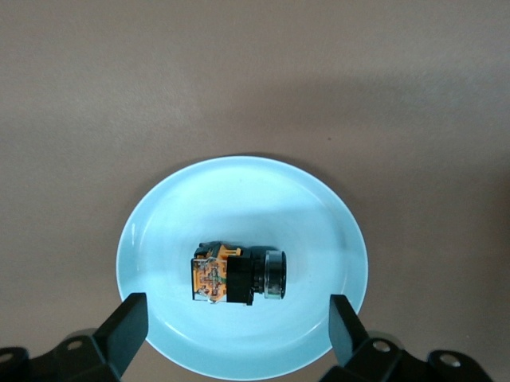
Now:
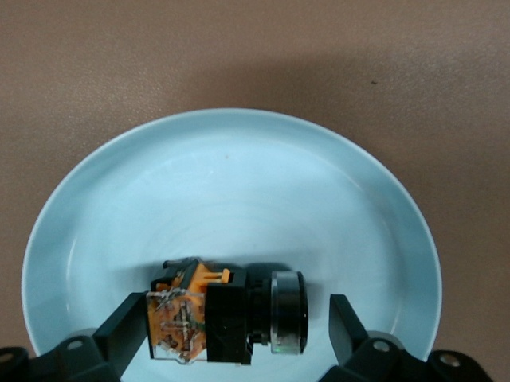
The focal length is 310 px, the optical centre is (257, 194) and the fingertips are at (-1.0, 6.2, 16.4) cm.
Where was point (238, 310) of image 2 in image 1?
[245, 271]
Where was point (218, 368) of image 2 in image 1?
[233, 306]
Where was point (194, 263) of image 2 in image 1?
[218, 244]
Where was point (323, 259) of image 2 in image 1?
[298, 244]
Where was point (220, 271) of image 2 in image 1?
[234, 249]
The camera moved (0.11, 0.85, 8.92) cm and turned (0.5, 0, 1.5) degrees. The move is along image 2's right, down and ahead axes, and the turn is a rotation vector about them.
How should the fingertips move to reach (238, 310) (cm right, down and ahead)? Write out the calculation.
Same point in image 1: (245, 271)
Lens distortion: small
Without the rotation = (245, 271) rotated by (-0.5, 0, -1.5) degrees = (247, 274)
Parallax in y = 274 - 310 = -36 px
Pixels from centre = 274 - 194 = 80 px
Depth = (focal length × move down - pixels from centre × move ahead) / parallax = (310 × 0.85 - 80 × 8.92) / (-36) = (263.5 - 713.6) / (-36) = -450.1 / (-36) = 12.5 cm
Right of the camera = (x - centre x) × depth / focal length = (238 - 257) × 12.5 / 310 = -0.8 cm
Down from the camera = (y - centre y) × depth / focal length = (310 - 194) × 12.5 / 310 = 4.7 cm
From the fingertips = (right, down, depth) - fingertips = (-0.8, 4.7, 12.5) - (-1.0, 6.2, 16.4) = (0.2, -1.5, -3.9) cm
Between the fingers? no
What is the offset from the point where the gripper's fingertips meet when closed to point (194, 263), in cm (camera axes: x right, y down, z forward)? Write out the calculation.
Same point in image 1: (218, 244)
Lens distortion: small
Without the rotation = (218, 244) rotated by (-0.5, 0, -1.5) degrees = (219, 248)
Parallax in x = 219 - 194 = 25 px
Pixels from centre = 219 - 257 = -38 px
Depth = (focal length × move right - pixels from centre × move ahead) / parallax = (310 × 0.11 - (-38) × 8.92) / 25 = (34.1 - (-338.96)) / 25 = 373.06 / 25 = 14.9 cm
Right of the camera = (x - centre x) × depth / focal length = (194 - 257) × 14.9 / 310 = -3.0 cm
Down from the camera = (y - centre y) × depth / focal length = (263 - 194) × 14.9 / 310 = 3.3 cm
From the fingertips = (right, down, depth) - fingertips = (-3.0, 3.3, 14.9) - (-1.0, 6.2, 16.4) = (-2.0, -2.9, -1.5) cm
Between the fingers? no
